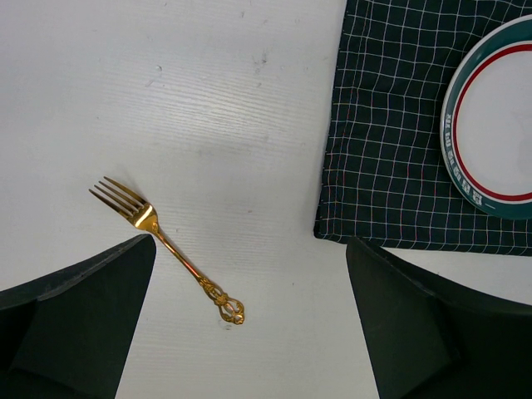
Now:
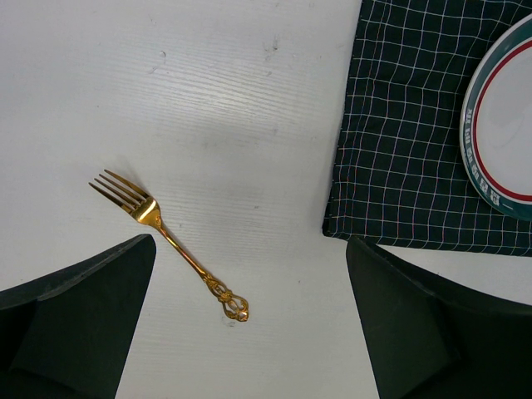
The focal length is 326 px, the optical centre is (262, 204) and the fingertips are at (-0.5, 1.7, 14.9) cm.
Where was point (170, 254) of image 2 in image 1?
[167, 258]
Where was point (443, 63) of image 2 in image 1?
[422, 72]
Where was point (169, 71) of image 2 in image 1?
[165, 84]
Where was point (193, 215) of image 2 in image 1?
[189, 220]
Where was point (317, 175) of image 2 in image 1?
[308, 180]
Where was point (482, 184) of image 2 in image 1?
[464, 185]
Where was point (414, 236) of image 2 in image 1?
[402, 237]
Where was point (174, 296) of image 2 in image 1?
[172, 300]
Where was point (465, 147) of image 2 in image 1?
[446, 150]
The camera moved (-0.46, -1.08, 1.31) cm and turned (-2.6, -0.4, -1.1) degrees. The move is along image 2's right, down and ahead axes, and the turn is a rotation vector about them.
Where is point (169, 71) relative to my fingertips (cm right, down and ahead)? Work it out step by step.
In image 1: (165, 84)
Lens distortion: small
Without the rotation = (165, 84) rotated by (2.6, 0.4, 1.1) degrees = (168, 65)
Disparity in y = 65 - 71 = -6 px, too small to triangulate
Estimated depth ≈ 27.9 cm
Right of the camera = (x - centre x) * depth / focal length = (169 - 262) * 27.9 / 326 = -8.0 cm
Down from the camera = (y - centre y) * depth / focal length = (71 - 204) * 27.9 / 326 = -11.4 cm
Offset = (right, down, depth) - fingertips = (-8.0, -11.4, 27.9) - (-0.5, 1.7, 14.9) = (-7.5, -13.1, 13.0) cm
Is that point where the fingertips would close? no
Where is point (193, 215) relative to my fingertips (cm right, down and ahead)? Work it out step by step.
In image 1: (189, 220)
Lens distortion: small
Without the rotation = (189, 220) rotated by (2.6, 0.4, 1.1) degrees = (191, 204)
Disparity in y = 204 - 215 = -11 px
Pixels from centre = 204 - 204 = 0 px
Depth = (focal length * move down - pixels from centre * move ahead) / disparity = (326 * (-1.08) - 0 * 1.31) / (-11) = (-352.08 - 0) / (-11) = -352.08 / (-11) = 32.0 cm
Right of the camera = (x - centre x) * depth / focal length = (193 - 262) * 32.0 / 326 = -6.8 cm
Down from the camera = (y - centre y) * depth / focal length = (215 - 204) * 32.0 / 326 = 1.1 cm
Offset = (right, down, depth) - fingertips = (-6.8, 1.1, 32.0) - (-0.5, 1.7, 14.9) = (-6.3, -0.6, 17.1) cm
Is that point where the fingertips would close? no
